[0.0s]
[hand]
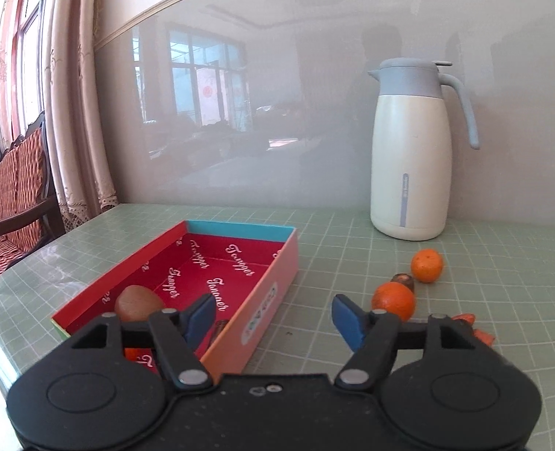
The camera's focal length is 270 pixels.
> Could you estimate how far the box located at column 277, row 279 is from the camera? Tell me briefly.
Close to 264 millimetres.
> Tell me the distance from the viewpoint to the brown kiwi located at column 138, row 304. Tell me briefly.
228 millimetres, roughly.
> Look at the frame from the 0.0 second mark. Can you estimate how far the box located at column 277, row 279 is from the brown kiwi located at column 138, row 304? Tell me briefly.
Roughly 139 millimetres.
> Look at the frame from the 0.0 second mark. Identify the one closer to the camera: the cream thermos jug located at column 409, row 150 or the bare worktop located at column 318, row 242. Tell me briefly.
It looks like the cream thermos jug is nearer.
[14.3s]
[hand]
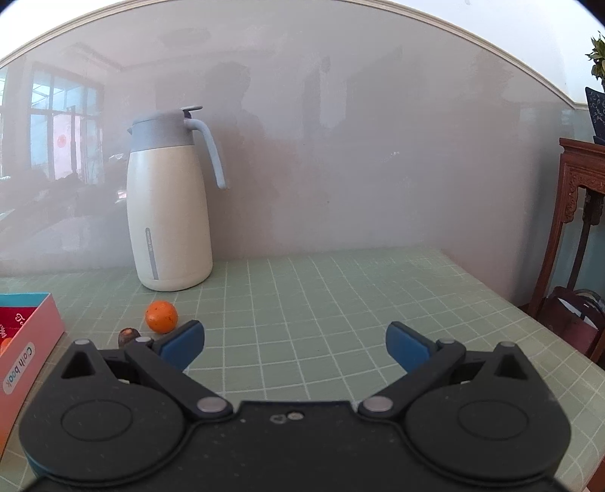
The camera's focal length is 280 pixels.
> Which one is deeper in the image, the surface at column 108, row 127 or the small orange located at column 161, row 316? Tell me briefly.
The surface at column 108, row 127 is the farther one.
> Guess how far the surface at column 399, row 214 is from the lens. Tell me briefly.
The surface at column 399, row 214 sits about 558 millimetres away.
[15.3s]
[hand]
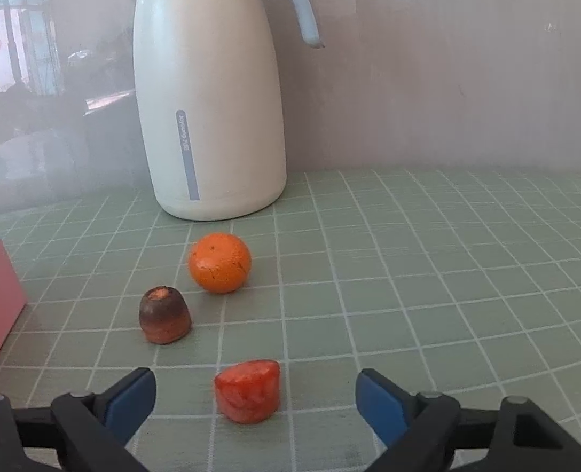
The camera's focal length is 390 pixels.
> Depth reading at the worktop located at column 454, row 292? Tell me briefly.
About 248 millimetres from the camera.
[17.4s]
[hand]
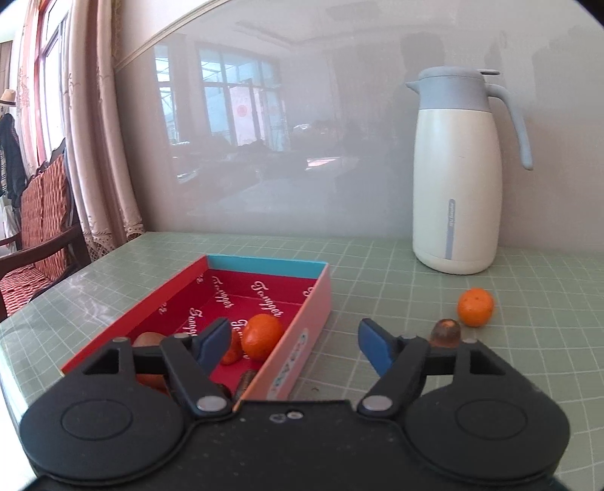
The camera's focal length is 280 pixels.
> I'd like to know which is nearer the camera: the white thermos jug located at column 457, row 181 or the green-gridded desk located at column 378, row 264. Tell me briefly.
That would be the white thermos jug.
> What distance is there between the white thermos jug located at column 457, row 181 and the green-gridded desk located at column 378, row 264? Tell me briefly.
~162 millimetres
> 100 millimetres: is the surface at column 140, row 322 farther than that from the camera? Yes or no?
Yes
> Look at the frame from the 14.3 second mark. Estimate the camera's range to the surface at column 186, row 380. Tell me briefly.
Depth: 64 millimetres.
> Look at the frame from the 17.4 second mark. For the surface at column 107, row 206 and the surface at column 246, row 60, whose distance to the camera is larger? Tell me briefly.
The surface at column 107, row 206 is farther.
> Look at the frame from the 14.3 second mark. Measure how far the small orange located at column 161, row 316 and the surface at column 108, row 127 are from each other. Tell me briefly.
Looks like 383 millimetres.
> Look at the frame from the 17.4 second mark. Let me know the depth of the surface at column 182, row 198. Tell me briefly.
About 674 millimetres.
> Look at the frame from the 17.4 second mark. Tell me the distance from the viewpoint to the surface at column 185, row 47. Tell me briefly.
I'd estimate 494 millimetres.
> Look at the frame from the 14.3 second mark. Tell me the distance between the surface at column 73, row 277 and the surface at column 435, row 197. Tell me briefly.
772 millimetres
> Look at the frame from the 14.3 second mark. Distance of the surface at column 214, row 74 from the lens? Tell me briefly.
About 407 millimetres.
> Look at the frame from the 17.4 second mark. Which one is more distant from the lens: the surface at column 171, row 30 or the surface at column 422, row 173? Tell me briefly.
That would be the surface at column 171, row 30.
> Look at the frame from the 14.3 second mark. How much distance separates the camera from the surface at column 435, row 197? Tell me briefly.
Around 561 millimetres.
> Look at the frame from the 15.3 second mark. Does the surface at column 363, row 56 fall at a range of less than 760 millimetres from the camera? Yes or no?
Yes
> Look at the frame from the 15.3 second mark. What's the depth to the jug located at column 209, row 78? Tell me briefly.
Close to 292 millimetres.
